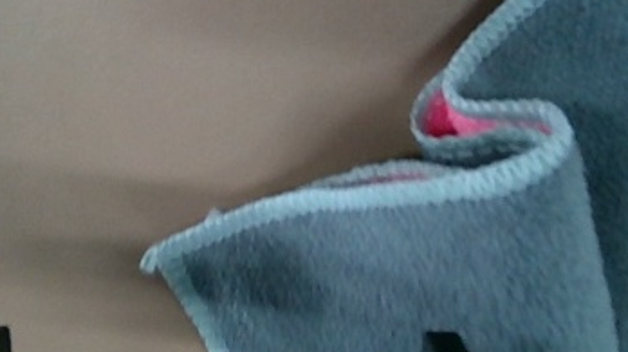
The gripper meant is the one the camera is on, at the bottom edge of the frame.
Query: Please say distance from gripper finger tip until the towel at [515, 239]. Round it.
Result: 7cm
